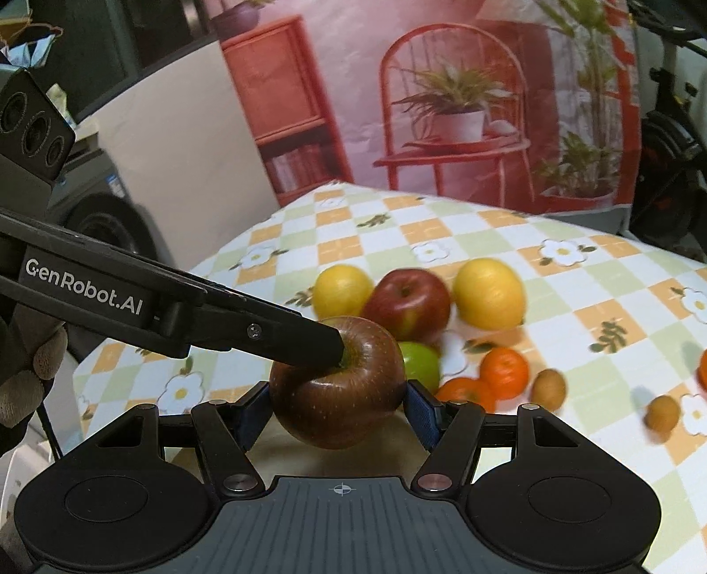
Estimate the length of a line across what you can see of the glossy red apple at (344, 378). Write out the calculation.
Real span: about 5.7 cm
Endpoints: (286, 429), (392, 337)
Span in pixels = sqrt((392 - 286)^2 + (429 - 337)^2) = 140 px
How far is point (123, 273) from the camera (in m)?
0.065
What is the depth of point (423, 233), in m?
0.393
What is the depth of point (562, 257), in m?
0.294
